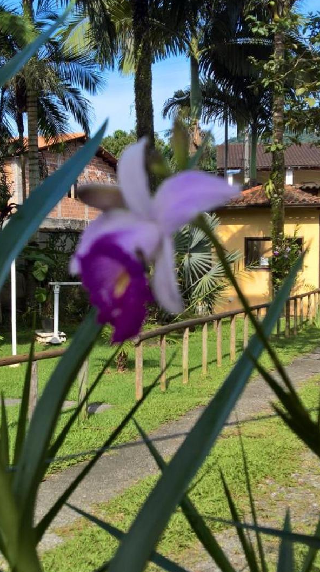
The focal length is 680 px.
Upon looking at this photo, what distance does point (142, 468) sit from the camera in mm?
4918

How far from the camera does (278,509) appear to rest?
4.03m

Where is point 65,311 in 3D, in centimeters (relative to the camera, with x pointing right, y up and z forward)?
(-184, -49, 1331)

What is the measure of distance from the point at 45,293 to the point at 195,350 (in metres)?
3.59

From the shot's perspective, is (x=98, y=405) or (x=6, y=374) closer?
(x=98, y=405)

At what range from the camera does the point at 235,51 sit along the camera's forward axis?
1550 cm

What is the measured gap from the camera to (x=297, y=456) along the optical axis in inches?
198

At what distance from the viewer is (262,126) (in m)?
18.7

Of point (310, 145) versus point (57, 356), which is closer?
point (57, 356)

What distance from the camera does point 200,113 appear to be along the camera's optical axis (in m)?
20.5

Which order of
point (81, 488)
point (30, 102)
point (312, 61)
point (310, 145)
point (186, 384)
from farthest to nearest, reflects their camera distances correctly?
point (310, 145), point (30, 102), point (186, 384), point (312, 61), point (81, 488)

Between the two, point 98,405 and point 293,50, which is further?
point 293,50

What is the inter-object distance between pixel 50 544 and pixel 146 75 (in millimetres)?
7324

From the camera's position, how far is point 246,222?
15.0 meters

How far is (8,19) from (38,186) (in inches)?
636

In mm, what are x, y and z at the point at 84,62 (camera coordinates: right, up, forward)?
(-2150, 6386, 19209)

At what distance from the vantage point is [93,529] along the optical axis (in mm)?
3832

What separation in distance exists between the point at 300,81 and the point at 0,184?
7.81 meters

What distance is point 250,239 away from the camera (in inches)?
587

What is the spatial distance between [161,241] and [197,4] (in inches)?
485

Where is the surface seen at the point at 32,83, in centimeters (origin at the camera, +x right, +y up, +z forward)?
(-293, 466, 1549)

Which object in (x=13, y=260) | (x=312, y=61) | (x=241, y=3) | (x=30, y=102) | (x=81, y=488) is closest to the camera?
(x=13, y=260)

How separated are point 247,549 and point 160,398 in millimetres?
6068
